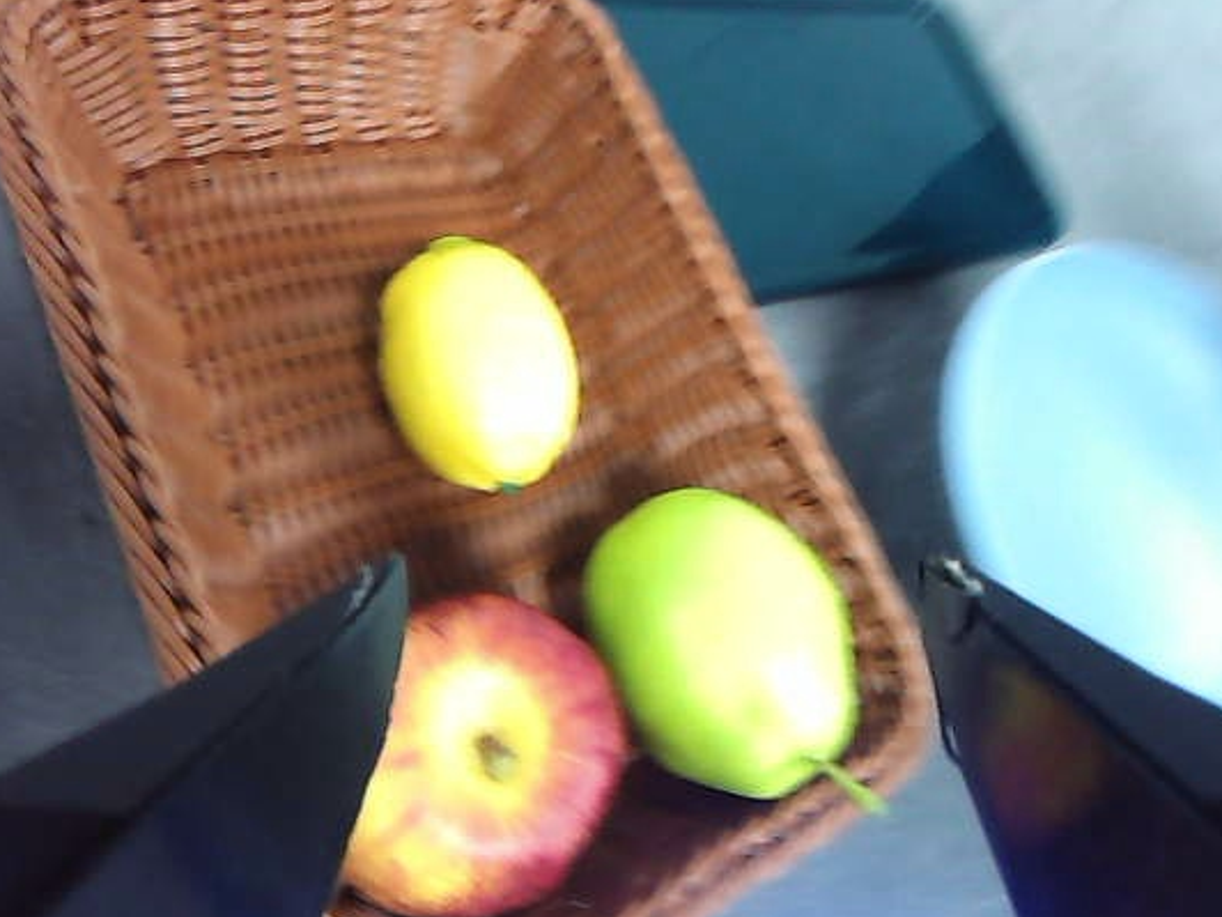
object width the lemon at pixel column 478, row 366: 0.058 m
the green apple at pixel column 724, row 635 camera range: 0.273 m
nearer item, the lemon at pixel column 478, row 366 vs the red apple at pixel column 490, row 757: The red apple
